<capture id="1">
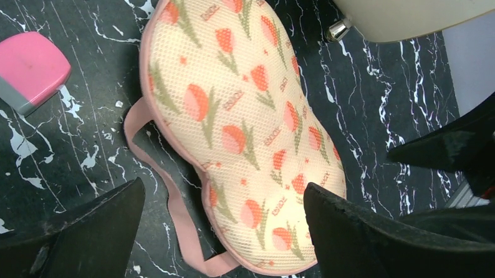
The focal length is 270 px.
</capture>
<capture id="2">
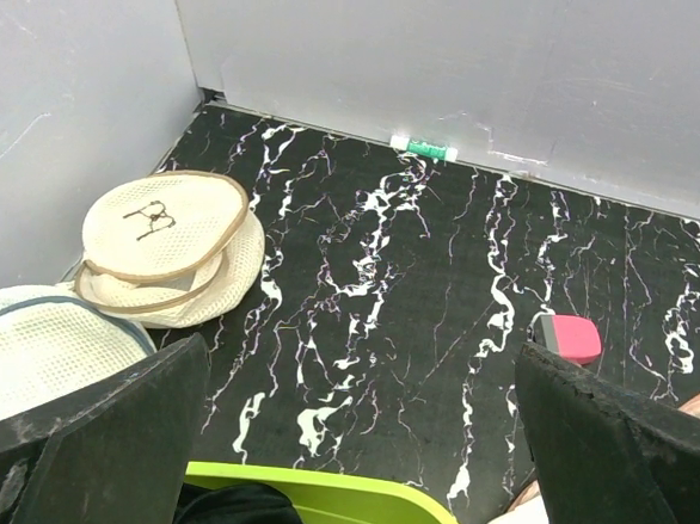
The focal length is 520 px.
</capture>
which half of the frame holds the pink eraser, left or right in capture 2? Right.
